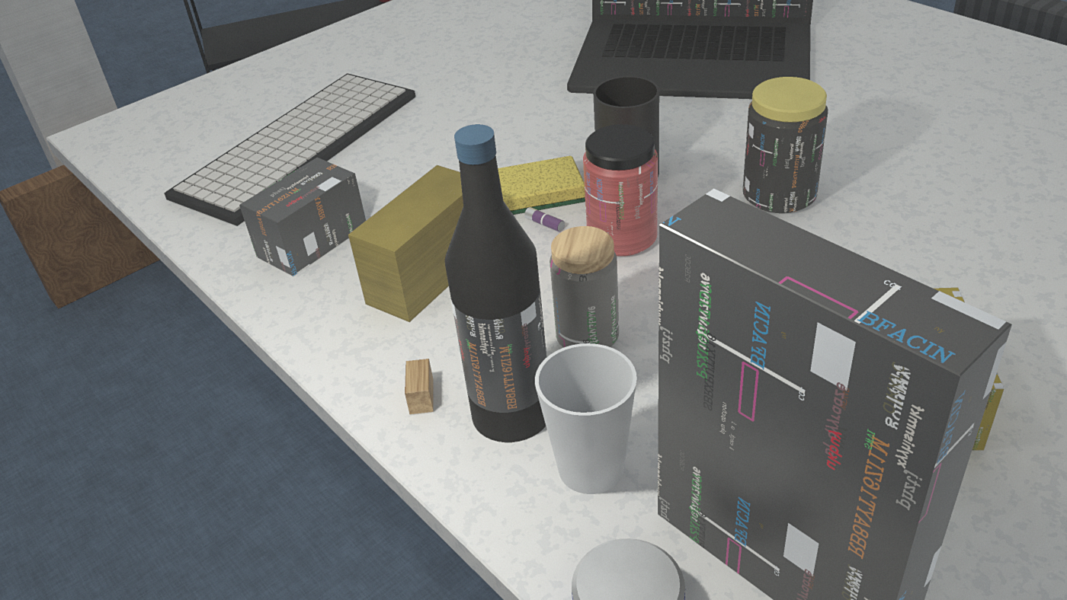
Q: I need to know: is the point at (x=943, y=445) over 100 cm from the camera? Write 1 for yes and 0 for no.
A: 0
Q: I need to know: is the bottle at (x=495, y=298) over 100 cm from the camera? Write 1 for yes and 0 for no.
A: 0
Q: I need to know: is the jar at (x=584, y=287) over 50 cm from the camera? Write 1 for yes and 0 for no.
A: 1
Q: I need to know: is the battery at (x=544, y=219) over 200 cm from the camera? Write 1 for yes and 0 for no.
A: 0
